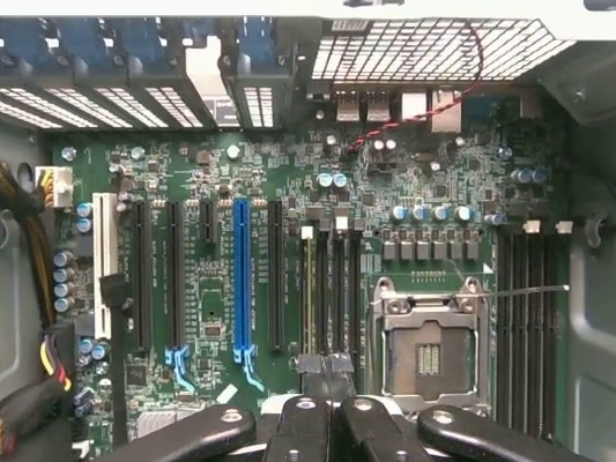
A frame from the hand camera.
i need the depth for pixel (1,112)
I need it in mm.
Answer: 215 millimeters
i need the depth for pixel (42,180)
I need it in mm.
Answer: 242 millimeters
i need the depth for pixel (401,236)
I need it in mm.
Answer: 287 millimeters
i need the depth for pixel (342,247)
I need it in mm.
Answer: 283 millimeters
